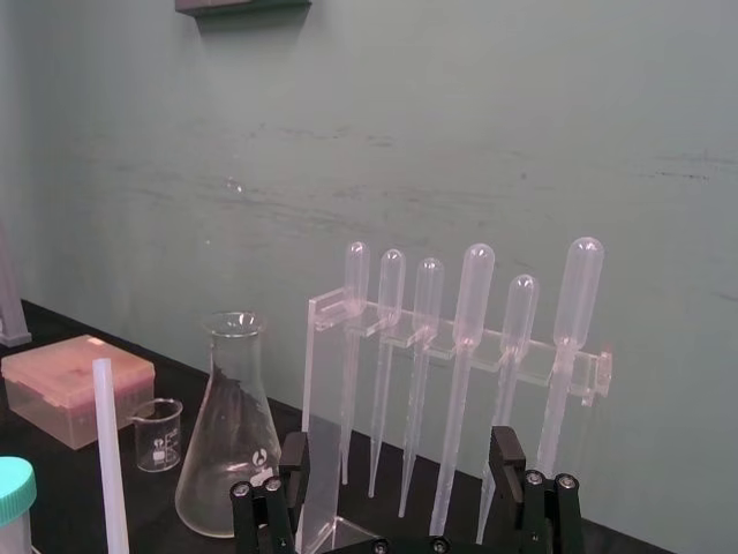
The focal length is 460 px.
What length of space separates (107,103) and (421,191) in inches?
29.27

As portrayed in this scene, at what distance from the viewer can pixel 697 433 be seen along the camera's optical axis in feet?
1.802

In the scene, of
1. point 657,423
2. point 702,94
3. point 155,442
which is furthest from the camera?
point 657,423

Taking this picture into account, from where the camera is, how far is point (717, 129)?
48.3cm

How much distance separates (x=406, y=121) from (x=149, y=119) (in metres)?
0.569

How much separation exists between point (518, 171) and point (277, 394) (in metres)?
0.603

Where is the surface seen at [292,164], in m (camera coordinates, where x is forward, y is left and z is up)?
(0.763, 0.137, 0.202)

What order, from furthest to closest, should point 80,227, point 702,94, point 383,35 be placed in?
point 80,227, point 383,35, point 702,94

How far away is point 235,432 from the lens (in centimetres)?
31.9

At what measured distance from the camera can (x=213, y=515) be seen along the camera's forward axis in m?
0.318

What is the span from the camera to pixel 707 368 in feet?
1.742

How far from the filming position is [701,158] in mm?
495

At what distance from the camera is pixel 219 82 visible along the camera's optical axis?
2.632ft

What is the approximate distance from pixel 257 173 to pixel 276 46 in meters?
0.208

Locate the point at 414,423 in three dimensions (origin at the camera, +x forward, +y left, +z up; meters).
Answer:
(0.255, -0.023, -0.078)

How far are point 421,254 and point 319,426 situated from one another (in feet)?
1.421

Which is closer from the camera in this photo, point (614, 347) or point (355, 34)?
point (614, 347)

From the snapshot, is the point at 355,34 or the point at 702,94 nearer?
the point at 702,94

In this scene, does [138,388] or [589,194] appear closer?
[138,388]

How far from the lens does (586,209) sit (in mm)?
563

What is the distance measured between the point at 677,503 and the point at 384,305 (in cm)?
56.8

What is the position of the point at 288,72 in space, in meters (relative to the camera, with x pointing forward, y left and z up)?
(0.730, 0.137, 0.343)

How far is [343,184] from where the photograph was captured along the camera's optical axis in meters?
0.724
